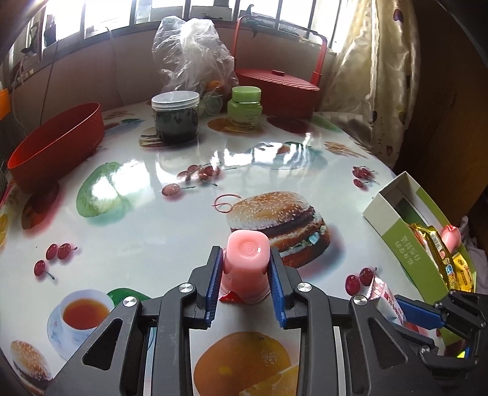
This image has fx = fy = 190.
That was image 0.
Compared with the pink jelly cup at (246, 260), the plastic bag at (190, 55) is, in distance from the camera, farther.
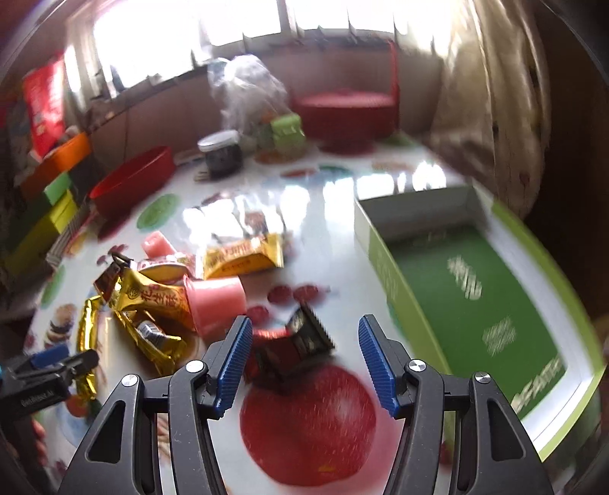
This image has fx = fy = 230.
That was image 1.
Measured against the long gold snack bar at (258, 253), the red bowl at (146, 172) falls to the left in the image.
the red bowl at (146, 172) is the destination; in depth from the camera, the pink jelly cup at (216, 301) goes farther
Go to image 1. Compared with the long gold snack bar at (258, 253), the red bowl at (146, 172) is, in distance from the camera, farther.
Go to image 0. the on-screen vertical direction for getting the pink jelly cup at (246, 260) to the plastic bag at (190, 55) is up
